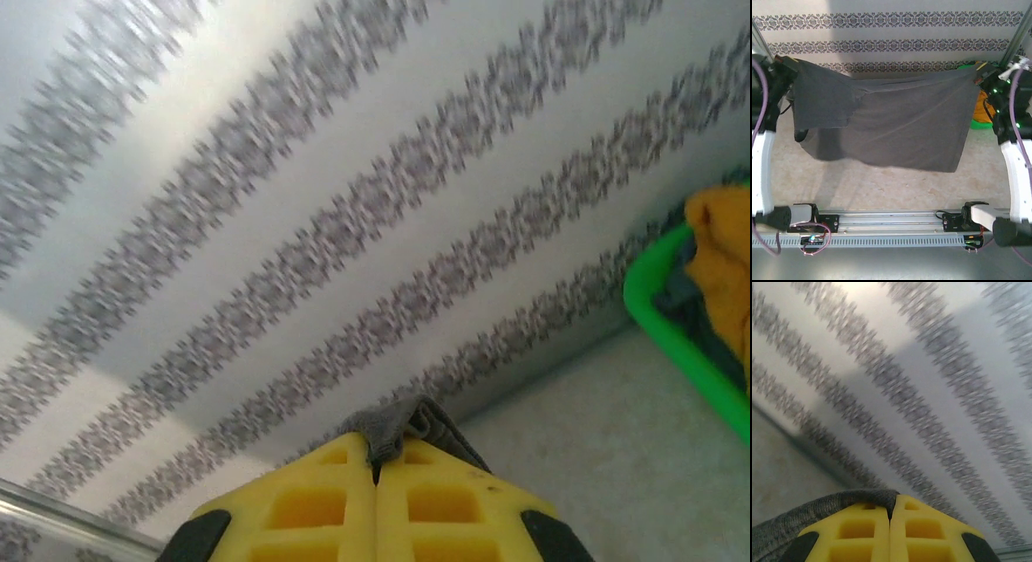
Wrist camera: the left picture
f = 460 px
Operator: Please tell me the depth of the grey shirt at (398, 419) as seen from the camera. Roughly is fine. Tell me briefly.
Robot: The grey shirt at (398, 419) has a depth from the camera of 9 cm.
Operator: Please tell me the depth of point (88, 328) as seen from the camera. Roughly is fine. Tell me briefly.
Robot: Point (88, 328) has a depth from the camera of 59 cm.
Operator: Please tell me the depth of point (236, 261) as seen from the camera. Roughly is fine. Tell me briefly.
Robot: Point (236, 261) has a depth from the camera of 54 cm.
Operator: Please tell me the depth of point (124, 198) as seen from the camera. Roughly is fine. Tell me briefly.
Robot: Point (124, 198) has a depth from the camera of 49 cm.
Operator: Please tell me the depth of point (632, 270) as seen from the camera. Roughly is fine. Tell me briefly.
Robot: Point (632, 270) has a depth from the camera of 50 cm.
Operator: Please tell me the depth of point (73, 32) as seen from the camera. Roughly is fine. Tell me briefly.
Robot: Point (73, 32) has a depth from the camera of 40 cm.
